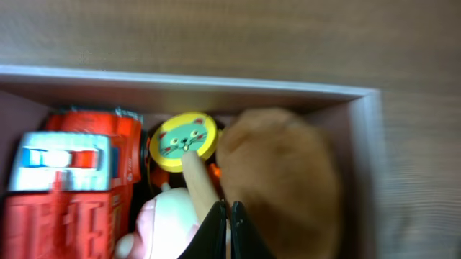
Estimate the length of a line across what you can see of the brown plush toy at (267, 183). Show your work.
Real span ≈ 6.3 cm
Opposite edges: (222, 185), (339, 182)
Apparent span = √((339 − 222)² + (185 − 182)²) = 117 px
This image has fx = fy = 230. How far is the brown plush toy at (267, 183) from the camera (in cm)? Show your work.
Depth = focal length × real span / apparent span = 230 × 6.3 / 117 = 12.4 cm
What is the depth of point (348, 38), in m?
0.23
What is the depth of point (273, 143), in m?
0.13
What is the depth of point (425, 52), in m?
0.25
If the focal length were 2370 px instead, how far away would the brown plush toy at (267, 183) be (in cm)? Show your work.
Depth = focal length × real span / apparent span = 2370 × 6.3 / 117 = 127.6 cm
